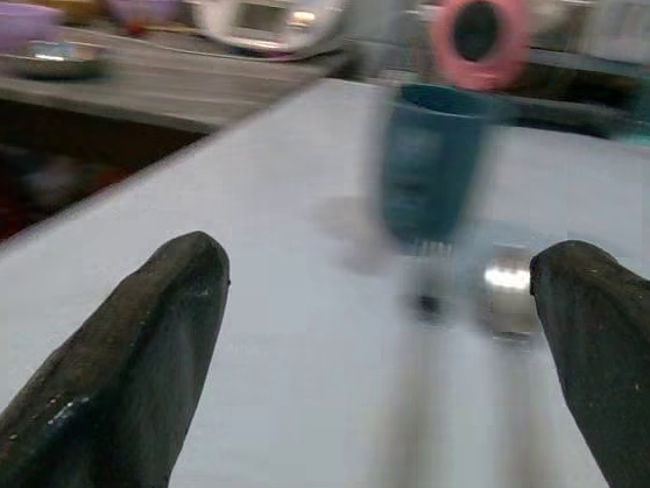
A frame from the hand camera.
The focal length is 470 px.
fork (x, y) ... column 419, row 310
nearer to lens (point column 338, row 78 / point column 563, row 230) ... point column 563, row 230
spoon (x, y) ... column 509, row 291
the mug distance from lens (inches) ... 9.6
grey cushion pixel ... Not in this picture
